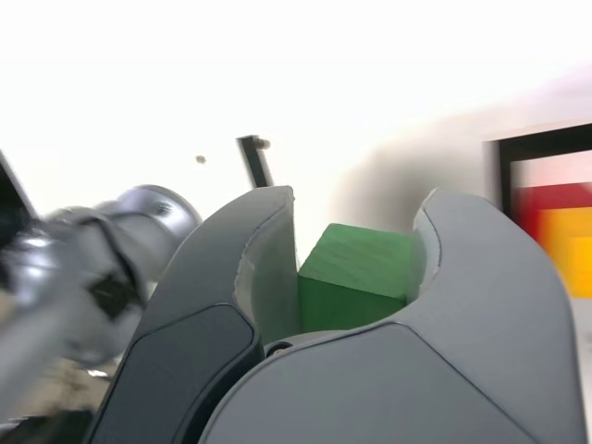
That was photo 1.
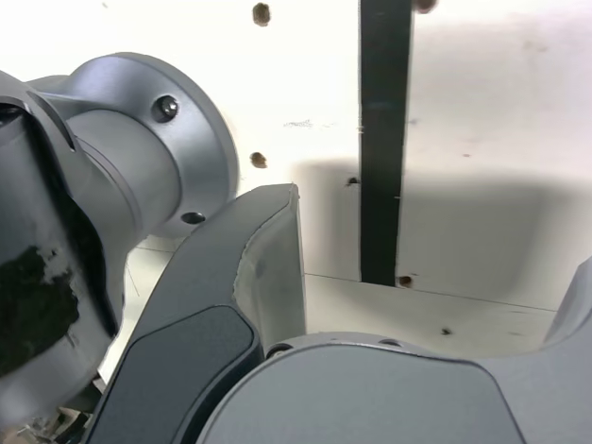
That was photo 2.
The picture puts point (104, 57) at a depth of 17.4 cm.
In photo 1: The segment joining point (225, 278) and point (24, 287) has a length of 22.8 cm.
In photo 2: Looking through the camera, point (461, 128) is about 15.3 cm away.
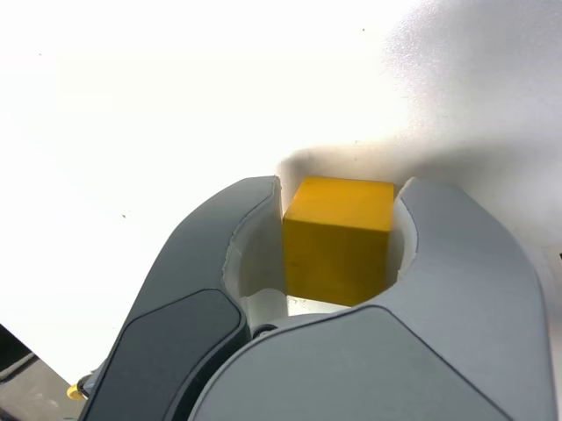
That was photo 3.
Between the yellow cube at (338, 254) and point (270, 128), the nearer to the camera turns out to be the yellow cube at (338, 254).
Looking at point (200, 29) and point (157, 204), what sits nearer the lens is point (200, 29).
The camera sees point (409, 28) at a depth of 12.0 cm.
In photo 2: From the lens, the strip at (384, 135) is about 16.4 cm away.
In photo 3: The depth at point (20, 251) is 27.2 cm.
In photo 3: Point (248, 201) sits 10.3 cm from the camera.
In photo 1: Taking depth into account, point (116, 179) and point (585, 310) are 43.6 cm apart.
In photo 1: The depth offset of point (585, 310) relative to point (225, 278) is 21.1 cm.
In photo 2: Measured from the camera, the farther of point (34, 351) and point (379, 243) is point (379, 243).
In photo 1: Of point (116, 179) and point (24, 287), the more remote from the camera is point (116, 179).
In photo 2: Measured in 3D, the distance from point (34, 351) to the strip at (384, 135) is 15.7 cm.
